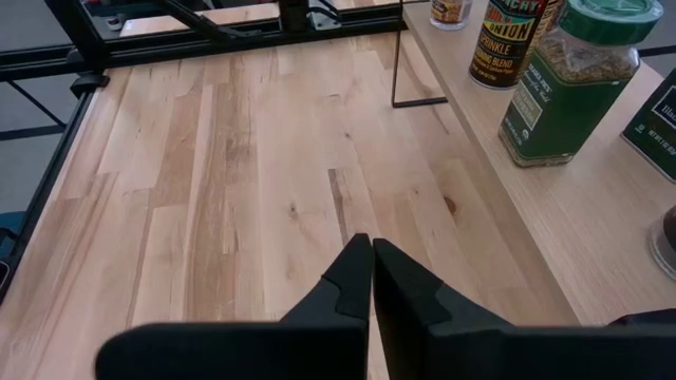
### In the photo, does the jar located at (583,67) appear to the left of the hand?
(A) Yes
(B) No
B

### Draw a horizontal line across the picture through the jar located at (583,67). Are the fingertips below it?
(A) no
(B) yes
B

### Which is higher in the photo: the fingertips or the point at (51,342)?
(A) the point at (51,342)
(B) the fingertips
B

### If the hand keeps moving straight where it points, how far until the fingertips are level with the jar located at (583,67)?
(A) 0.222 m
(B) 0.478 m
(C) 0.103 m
C

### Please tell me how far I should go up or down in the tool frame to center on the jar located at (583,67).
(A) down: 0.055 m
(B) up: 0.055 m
B

